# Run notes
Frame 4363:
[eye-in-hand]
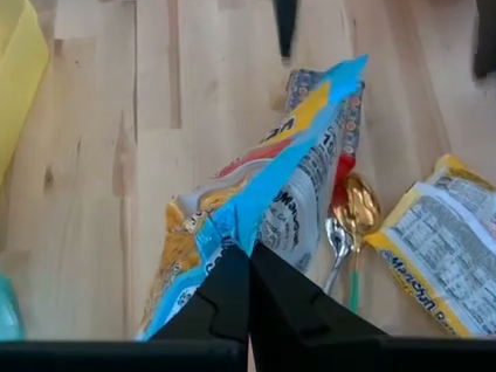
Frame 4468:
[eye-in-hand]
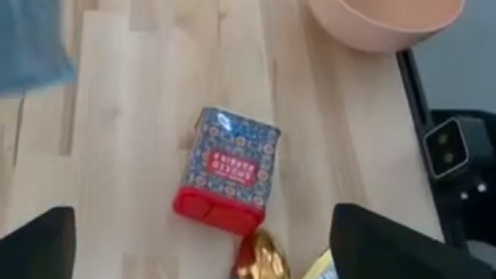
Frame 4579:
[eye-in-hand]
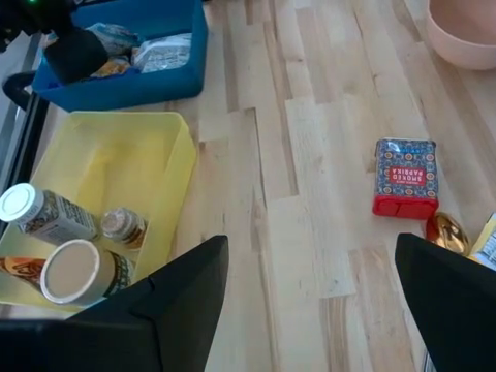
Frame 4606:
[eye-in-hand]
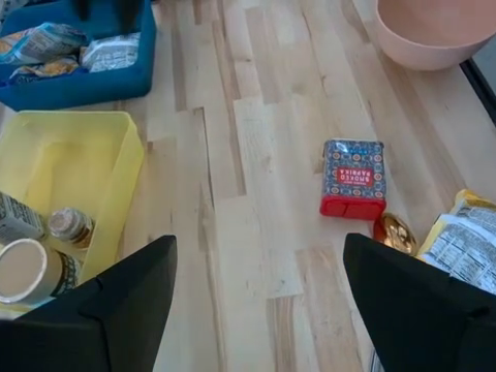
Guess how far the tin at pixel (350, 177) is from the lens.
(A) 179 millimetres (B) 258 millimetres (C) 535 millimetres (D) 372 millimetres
(D) 372 millimetres
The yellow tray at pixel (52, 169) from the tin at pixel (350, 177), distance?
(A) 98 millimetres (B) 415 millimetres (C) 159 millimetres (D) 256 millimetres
(B) 415 millimetres
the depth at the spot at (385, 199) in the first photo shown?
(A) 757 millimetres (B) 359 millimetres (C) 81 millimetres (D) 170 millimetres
(B) 359 millimetres
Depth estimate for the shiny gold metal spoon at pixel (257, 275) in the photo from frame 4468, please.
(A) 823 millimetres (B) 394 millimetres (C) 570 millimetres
(B) 394 millimetres
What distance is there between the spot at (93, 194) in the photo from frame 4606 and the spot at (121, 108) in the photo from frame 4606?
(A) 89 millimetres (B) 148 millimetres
(B) 148 millimetres
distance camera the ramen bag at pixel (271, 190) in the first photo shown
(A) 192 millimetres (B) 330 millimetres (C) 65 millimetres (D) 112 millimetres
(D) 112 millimetres
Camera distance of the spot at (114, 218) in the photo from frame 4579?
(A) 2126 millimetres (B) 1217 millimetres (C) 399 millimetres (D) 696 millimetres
(C) 399 millimetres
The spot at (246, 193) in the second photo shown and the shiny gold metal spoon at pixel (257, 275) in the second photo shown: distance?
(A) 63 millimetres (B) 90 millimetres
(A) 63 millimetres
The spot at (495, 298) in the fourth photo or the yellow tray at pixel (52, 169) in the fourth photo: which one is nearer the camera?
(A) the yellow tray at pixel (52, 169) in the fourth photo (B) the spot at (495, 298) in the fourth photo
(B) the spot at (495, 298) in the fourth photo
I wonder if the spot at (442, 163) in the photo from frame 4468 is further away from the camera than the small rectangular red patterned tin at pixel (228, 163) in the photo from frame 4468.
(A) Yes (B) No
(A) Yes
